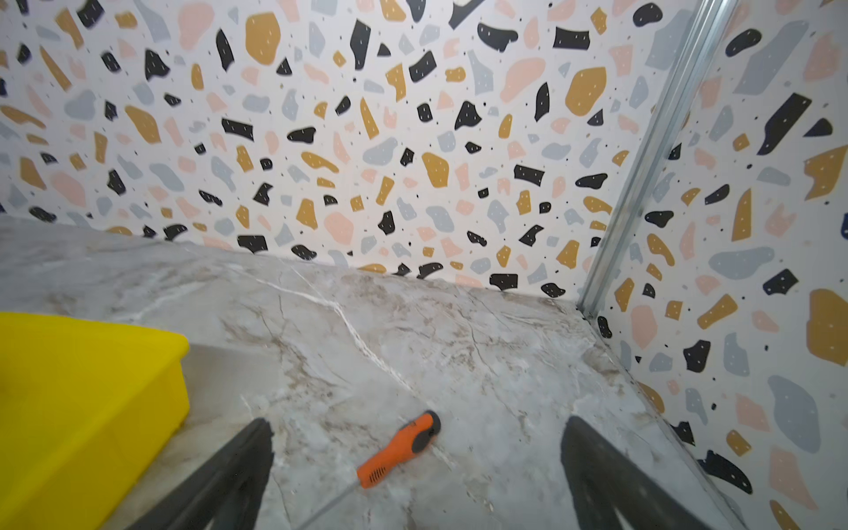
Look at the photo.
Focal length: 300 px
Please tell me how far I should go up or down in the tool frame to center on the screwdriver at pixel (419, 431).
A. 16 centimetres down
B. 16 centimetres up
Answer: A
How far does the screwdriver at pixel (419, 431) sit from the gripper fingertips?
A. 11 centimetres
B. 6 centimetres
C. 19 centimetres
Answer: C
